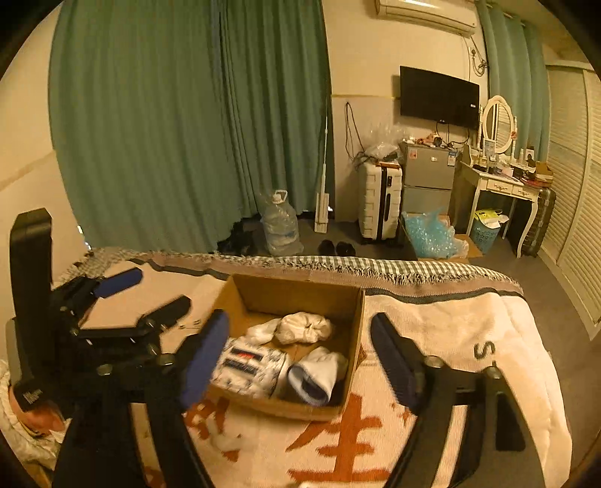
(1) I need the actual distance from the point at <283, 182> to the point at <279, 177>, not the on-screen one. [meters] Just the number.
Solution: 0.06
(2) What's the distance to the bed blanket at <443, 338> from the camera position? [meters] Just the number. If it isn't there, say absent.
Solution: 0.34
(3) camera to the white sock roll at <319, 374> distance pls
[meters] Just the number. If it isn't there, say absent.
Solution: 0.24
(4) Estimate the distance from the camera to the point at <181, 164>. [meters] Just the number.
Solution: 1.31
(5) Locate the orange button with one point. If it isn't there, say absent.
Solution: absent
